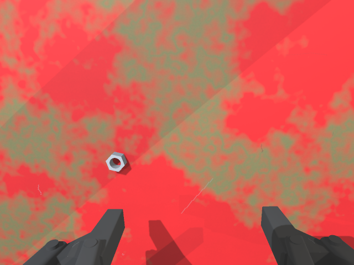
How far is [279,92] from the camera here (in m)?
0.130

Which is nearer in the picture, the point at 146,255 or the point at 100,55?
the point at 100,55

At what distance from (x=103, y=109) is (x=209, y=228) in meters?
0.098

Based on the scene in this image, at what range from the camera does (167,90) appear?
13.6 centimetres

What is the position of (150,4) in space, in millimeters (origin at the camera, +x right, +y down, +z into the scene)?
(-13, -64, 125)

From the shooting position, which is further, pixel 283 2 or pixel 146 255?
pixel 146 255

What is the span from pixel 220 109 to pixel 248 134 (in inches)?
0.86

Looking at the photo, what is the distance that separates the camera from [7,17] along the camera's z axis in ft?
0.439

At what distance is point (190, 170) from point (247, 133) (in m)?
0.040

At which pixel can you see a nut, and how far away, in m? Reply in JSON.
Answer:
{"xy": [114, 166], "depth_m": 0.148}

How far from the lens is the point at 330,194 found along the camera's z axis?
0.143m

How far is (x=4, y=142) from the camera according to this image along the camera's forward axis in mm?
153

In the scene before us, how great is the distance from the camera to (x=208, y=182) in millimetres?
148

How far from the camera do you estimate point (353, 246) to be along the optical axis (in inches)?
5.92

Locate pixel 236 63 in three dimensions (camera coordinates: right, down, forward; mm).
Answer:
(31, -36, 129)

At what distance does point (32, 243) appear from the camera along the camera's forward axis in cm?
17.1
